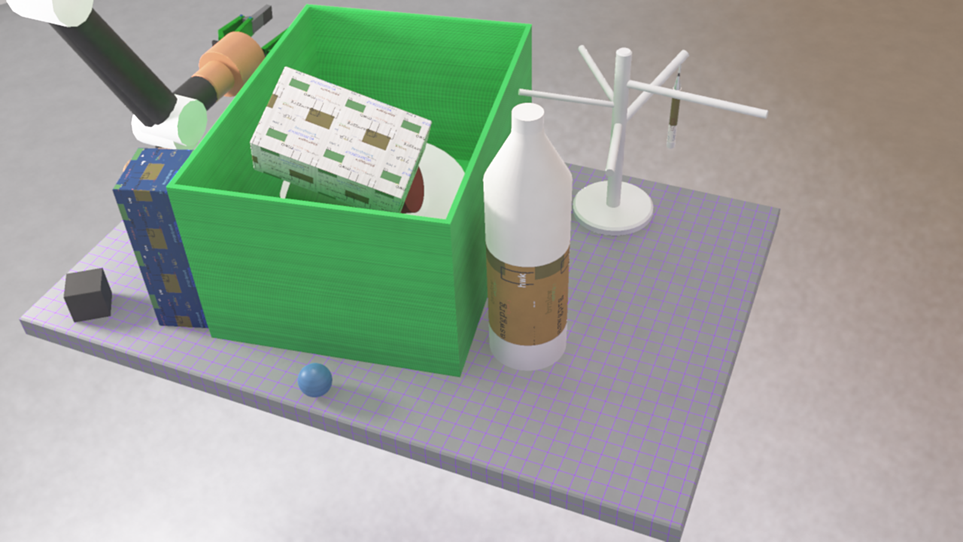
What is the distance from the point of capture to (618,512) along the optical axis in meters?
0.981

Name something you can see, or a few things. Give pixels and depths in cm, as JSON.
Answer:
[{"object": "box", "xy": [338, 143], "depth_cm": 102.7}, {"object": "ball", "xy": [314, 380], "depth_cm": 107.2}]

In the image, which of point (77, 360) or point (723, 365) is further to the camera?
point (77, 360)

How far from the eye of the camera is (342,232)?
1006 millimetres

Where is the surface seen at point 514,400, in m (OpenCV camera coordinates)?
(0.035, 0.140, 1.086)

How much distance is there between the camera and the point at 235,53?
1.360m

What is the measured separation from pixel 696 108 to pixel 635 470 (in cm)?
180.9

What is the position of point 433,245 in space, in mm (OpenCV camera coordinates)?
(-47, -25, 989)

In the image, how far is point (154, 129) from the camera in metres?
1.276

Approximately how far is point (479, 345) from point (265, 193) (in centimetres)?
33.8

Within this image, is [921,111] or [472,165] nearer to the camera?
[472,165]

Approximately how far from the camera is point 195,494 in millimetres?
1789

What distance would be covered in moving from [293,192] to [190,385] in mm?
261

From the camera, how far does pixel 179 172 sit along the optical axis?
104.2cm

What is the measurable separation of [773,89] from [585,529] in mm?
1502

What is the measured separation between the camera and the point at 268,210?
101.1 centimetres

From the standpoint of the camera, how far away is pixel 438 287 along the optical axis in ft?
3.366
